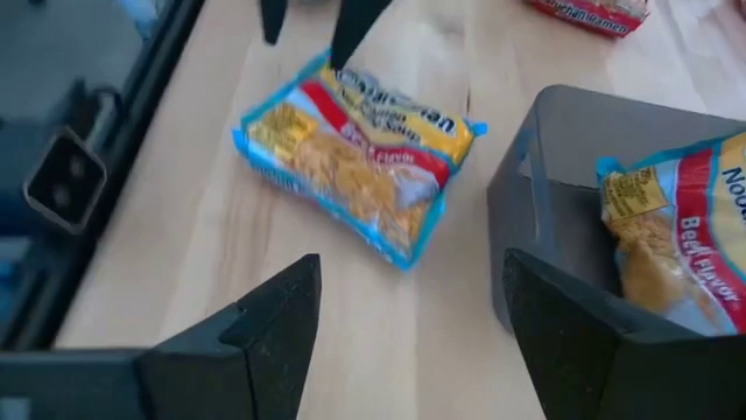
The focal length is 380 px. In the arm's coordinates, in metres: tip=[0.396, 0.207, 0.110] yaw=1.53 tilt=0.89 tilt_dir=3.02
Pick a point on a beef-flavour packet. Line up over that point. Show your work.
Beef-flavour packet: at (682, 222)
Going straight down, the gripper lands at: (369, 350)
Error right in the image ≈ 0.170 m
Error up in the image ≈ 0.062 m
Image right, in the arm's axes = (cos(yaw), sin(yaw)) = (cos(1.53), sin(1.53)) = (0.041, 0.999)
Image up, in the arm's axes = (-sin(yaw), cos(yaw)) = (-0.999, 0.041)
Move = error right × image right + error up × image up = 0.170 × (0.041, 0.999) + 0.062 × (-0.999, 0.041) = (-0.055, 0.172) m
Target = tip + move = (0.396, 0.207) + (-0.055, 0.172) = (0.341, 0.379) m
Length of the move = √((-0.055)² + 0.172²) = 0.181 m
Lined up before the move (within 0.02 m)? 0.181 ≥ 0.02, so no
